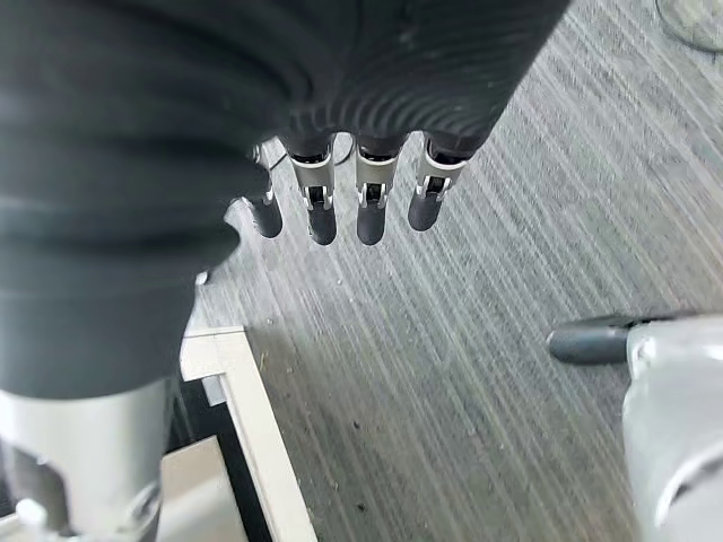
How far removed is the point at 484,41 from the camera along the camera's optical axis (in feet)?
0.208

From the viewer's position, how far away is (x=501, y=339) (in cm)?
62.9

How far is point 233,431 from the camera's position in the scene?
0.686 m

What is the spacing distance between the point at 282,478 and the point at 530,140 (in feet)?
2.746

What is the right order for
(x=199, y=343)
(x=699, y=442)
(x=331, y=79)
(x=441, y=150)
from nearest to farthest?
(x=331, y=79)
(x=441, y=150)
(x=699, y=442)
(x=199, y=343)

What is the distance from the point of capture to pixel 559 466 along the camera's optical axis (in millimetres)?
586

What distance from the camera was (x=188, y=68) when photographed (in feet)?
0.143

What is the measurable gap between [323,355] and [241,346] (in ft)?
0.709

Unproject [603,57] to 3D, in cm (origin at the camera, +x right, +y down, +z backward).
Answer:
(41.6, -37.1, -57.2)

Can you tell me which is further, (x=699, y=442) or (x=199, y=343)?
(x=199, y=343)

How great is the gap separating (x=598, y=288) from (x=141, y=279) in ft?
2.199

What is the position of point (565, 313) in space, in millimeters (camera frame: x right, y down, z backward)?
(360, 42, -586)

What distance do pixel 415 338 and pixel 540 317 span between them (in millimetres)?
220

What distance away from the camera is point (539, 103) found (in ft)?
2.004

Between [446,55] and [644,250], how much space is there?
0.646 metres

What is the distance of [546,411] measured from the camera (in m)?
0.596

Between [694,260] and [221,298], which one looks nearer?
[694,260]

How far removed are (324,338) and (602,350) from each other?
504 millimetres

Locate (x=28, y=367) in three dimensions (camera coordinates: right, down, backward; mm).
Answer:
(-42, 11, -47)

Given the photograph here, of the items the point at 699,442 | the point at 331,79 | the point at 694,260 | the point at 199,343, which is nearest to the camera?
the point at 331,79

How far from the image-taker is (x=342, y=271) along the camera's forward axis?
0.777m

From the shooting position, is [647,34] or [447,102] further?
[647,34]

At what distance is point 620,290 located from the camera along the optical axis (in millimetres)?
554
